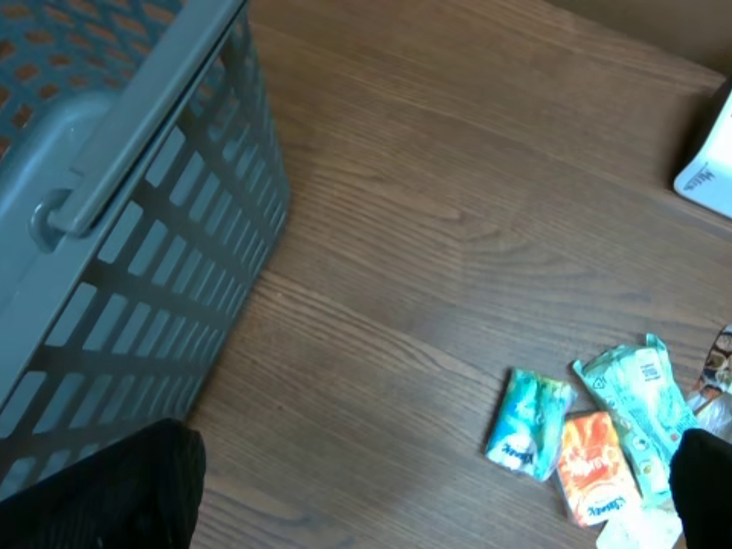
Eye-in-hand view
[request] Which way, and how far, should the hand shift sideways to be centered on the orange packet near x=595, y=478?
A: right: 12.4 cm B: left: 12.4 cm
[reply] A
[request] Along the gripper's forward direction, how far do the fingertips have left to the pale green packet near x=626, y=378?
A: 39.7 cm B: 25.4 cm C: 61.9 cm D: 16.3 cm
[reply] B
[request] lateral delta fingertips to the pale green packet near x=626, y=378
A: left: 15.7 cm B: right: 15.7 cm
[reply] B
[request] How far in the gripper's pointing direction does the orange packet near x=595, y=478 lie beyond the fingertips?
A: 20.0 cm B: 13.6 cm
[reply] A
[request] Report the orange packet near x=595, y=478's offset above or below the gripper's aim line in the tool frame.
A: up: 23.2 cm B: down: 23.2 cm
[reply] B
